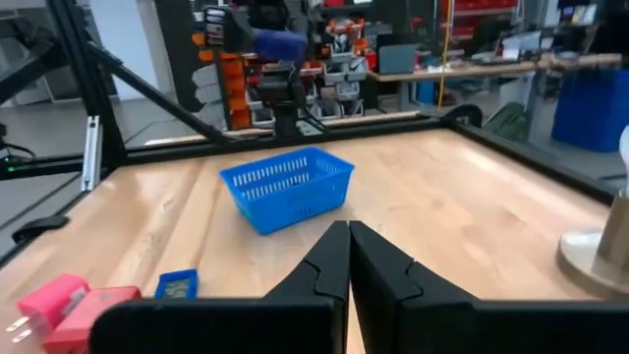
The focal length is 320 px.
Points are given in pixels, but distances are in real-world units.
Between the spot at pixel column 259, row 255 and the spot at pixel column 292, row 211, the distance is 6.6 cm.
Of the spot at pixel column 99, row 131 and the spot at pixel column 12, row 310, the shallower in depth is the spot at pixel column 12, row 310.
The distance between the lens and the spot at pixel column 223, row 248 is 37.1 cm.
The camera sees the spot at pixel column 259, row 255 at a depth of 35.4 cm.
Between the spot at pixel column 467, row 129 and the spot at pixel column 292, row 211, the nearer to the camera turns out to be the spot at pixel column 292, row 211.
From the lens, the spot at pixel column 486, row 239 is about 34.7 cm away.
The 3D distance between the spot at pixel column 99, row 131 and the spot at pixel column 467, row 129 comes to 72.8 cm.
